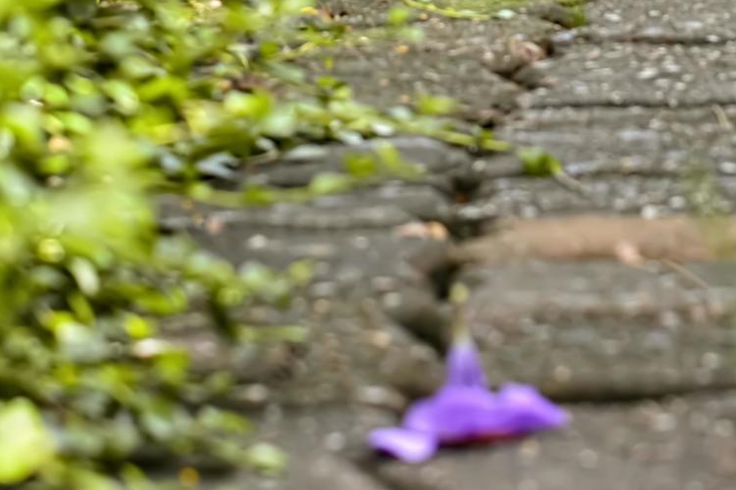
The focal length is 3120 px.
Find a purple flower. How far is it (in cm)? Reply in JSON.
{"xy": [466, 411], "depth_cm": 103.9}
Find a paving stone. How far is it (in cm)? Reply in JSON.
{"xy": [734, 320], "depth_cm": 111.0}
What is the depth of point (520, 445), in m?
1.041
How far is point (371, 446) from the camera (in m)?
1.039
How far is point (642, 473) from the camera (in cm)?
100.9
